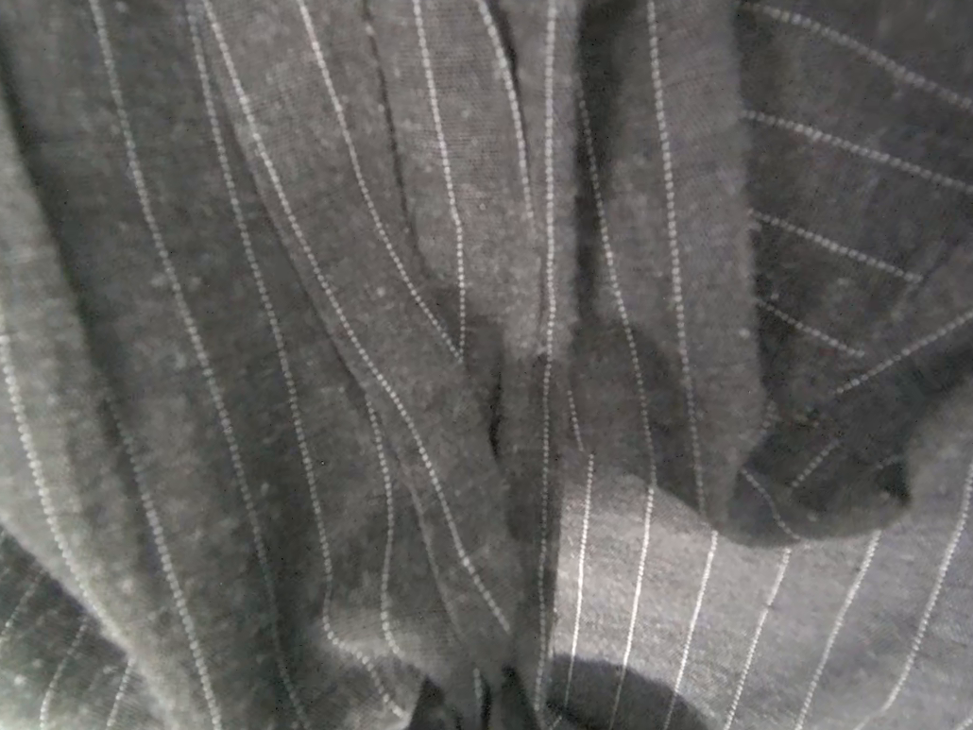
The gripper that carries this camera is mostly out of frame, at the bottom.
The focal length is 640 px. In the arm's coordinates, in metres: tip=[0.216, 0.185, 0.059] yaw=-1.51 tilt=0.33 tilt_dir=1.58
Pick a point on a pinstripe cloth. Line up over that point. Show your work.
Pinstripe cloth: pixel (221, 290)
Where the gripper would land: (505, 534)
Offset right in the picture ≈ -0.042 m
Offset up in the picture ≈ 0.052 m
Picture right, in the arm's axes = (cos(yaw), sin(yaw)) = (cos(-1.51), sin(-1.51)) = (0.061, -0.998)
Picture up, in the arm's axes = (-sin(yaw), cos(yaw)) = (0.998, 0.061)
Move = offset right * picture right + offset up * picture up = -0.042 * (0.061, -0.998) + 0.052 * (0.998, 0.061) = (0.049, 0.045) m
Target = tip + move = (0.216, 0.185) + (0.049, 0.045) = (0.265, 0.230) m
Distance to move = sqrt(0.049^2 + 0.045^2) = 0.067 m
Lined up already (within 0.02 m)? 0.067 >= 0.02, so no
